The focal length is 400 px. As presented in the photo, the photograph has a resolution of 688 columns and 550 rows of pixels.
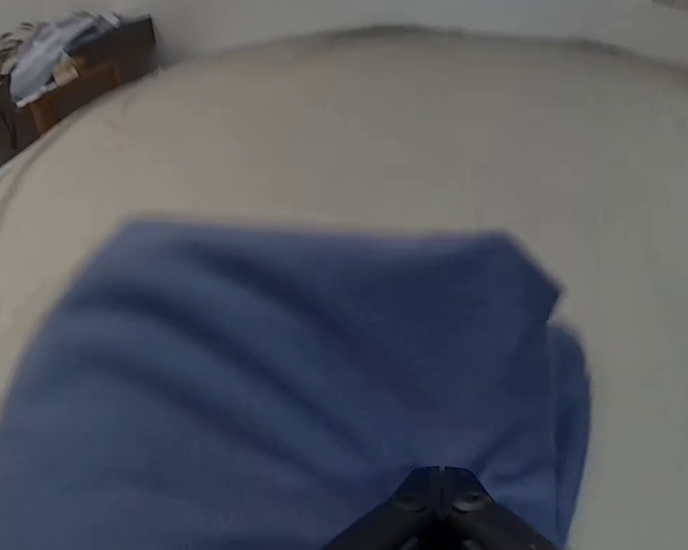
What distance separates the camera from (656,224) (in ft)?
0.665

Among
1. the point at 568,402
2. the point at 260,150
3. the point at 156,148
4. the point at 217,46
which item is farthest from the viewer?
the point at 217,46

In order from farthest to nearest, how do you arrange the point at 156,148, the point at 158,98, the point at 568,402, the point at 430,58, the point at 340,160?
the point at 158,98
the point at 430,58
the point at 156,148
the point at 340,160
the point at 568,402

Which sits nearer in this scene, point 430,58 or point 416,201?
point 416,201

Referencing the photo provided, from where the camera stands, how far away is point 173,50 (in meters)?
1.503

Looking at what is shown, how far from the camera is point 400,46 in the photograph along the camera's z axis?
0.836m

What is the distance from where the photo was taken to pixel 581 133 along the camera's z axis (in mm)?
334

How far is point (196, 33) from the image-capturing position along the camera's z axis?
1.419 meters

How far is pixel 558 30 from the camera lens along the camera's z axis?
94.2cm

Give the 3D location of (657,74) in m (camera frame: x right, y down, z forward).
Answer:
(0.666, -0.481, 0.625)

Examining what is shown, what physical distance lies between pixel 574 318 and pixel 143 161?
0.464 m

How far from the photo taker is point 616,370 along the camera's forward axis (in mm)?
133

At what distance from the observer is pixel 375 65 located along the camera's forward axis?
2.171ft

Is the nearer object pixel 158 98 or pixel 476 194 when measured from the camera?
pixel 476 194

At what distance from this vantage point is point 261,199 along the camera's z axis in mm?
291

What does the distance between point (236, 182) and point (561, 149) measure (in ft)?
0.925

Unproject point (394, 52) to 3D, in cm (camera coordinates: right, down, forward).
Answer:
(8.5, -48.6, 78.1)

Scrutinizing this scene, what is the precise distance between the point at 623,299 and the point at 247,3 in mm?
1602

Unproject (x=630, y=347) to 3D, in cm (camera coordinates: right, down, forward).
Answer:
(12.4, 3.1, 13.9)

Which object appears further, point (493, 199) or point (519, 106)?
point (519, 106)

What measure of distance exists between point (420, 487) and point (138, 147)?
54.3 cm

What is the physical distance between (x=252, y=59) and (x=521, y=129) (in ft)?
2.889

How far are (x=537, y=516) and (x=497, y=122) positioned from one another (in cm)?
36.8
